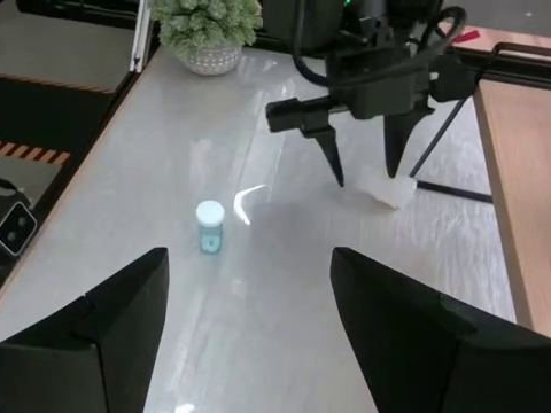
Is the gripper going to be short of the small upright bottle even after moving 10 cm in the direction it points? Yes
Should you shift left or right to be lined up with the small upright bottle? Left
